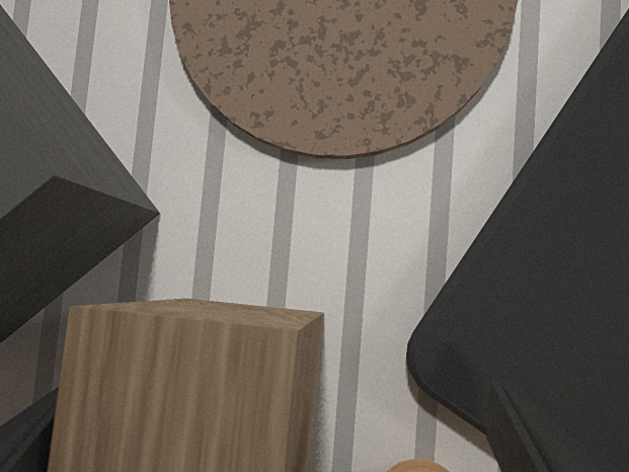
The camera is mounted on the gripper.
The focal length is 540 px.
The estimated depth of the block at 186,391 from the camera is 0.082 m.
The estimated depth of pixel 496,81 from the camera is 0.139 m.
Pixel 15,260 is at a depth of 0.111 m.
In camera coordinates, pixel 356,259 has a depth of 0.138 m.
